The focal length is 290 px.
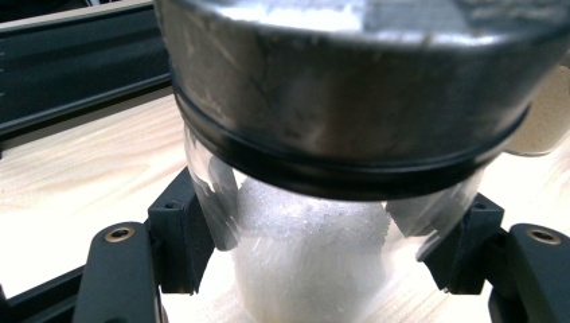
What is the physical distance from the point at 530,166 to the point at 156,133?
242 mm

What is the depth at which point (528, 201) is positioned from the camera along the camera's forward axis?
0.530 ft

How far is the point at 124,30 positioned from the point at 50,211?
0.838 feet

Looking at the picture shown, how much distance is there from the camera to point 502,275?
6.9 centimetres

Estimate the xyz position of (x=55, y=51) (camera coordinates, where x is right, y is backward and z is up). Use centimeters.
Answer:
(-23.3, -29.4, 11.2)

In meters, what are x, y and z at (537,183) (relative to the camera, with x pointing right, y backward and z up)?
(0.148, -0.170, -0.013)

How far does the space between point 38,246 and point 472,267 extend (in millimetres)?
185

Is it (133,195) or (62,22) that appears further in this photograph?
(62,22)

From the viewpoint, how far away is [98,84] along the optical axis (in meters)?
0.24

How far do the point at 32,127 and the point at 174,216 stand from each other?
0.710ft

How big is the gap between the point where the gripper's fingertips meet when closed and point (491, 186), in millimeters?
124

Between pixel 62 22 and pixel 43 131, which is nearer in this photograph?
pixel 43 131

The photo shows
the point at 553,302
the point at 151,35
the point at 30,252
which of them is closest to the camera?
the point at 553,302

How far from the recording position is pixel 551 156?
18.5cm

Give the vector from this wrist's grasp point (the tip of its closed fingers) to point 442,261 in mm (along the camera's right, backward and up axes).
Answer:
(34, 33, -20)

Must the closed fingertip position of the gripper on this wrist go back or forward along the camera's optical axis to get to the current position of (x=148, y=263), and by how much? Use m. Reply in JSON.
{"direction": "back", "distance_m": 0.054}

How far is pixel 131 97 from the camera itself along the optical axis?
0.24 metres

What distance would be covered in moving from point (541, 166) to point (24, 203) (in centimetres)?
30.5

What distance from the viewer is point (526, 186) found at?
16.8 cm

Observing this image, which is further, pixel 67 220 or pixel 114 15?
pixel 114 15

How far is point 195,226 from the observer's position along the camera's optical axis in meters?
0.08

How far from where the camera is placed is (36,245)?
0.14 m

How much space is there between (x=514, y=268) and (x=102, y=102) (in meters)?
0.27

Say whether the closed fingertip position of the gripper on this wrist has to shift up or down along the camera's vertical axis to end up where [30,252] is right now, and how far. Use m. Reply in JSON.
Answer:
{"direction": "down", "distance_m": 0.037}

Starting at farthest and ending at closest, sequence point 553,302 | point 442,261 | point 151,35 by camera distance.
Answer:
point 151,35, point 442,261, point 553,302

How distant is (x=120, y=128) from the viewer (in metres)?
0.20

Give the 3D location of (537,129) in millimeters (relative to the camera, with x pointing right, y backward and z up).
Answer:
(154, -177, 20)
